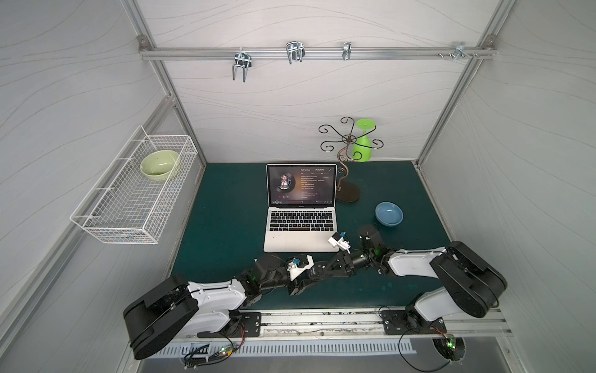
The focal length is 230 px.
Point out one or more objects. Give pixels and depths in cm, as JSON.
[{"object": "small metal hook", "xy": [346, 54], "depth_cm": 79.6}, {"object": "dark metal cup stand", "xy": [347, 192], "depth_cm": 107.3}, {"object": "aluminium base rail", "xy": [307, 324], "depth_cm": 76.4}, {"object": "green plastic goblet", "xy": [362, 149], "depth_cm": 96.9}, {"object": "aluminium top rail", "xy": [145, 52], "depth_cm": 78.0}, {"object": "white vent grille strip", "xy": [221, 348], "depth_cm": 70.2}]
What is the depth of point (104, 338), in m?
0.631
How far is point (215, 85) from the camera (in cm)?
93.9
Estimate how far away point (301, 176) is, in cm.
98.9
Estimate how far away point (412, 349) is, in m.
0.712
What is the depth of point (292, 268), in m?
0.689
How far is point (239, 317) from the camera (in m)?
0.667
